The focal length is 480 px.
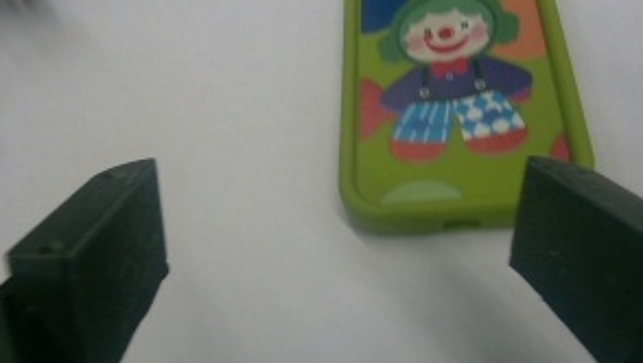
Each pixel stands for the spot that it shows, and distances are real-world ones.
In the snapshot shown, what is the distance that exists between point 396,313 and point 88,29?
232mm

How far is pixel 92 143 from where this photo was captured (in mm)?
220

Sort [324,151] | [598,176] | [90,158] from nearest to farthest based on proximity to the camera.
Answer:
[598,176], [324,151], [90,158]

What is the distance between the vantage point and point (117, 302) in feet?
0.25

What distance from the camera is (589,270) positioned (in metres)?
0.08

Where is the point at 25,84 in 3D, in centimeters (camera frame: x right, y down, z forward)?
(-16.4, -5.4, 25.9)

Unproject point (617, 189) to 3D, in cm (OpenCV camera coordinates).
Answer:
(5.2, 0.1, 8.5)

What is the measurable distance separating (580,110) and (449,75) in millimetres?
42

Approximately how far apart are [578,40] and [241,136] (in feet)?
0.42

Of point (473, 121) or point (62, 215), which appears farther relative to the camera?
point (473, 121)

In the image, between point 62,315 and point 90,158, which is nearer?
point 62,315

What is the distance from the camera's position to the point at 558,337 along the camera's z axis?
0.420ft

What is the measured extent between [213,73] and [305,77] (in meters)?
0.05

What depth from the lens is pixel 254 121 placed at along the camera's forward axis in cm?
19.7

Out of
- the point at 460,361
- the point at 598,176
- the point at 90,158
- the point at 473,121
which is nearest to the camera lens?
the point at 598,176

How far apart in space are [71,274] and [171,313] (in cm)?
10.8

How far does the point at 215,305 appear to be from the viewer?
163 mm

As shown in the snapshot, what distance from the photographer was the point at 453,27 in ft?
0.58

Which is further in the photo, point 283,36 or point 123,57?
point 123,57

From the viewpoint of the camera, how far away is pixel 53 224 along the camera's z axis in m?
0.07

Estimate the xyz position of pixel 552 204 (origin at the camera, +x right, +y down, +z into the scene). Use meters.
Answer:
(0.043, 0.004, 0.091)

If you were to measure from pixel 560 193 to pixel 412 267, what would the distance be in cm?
6.8

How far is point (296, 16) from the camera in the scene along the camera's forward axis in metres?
0.22
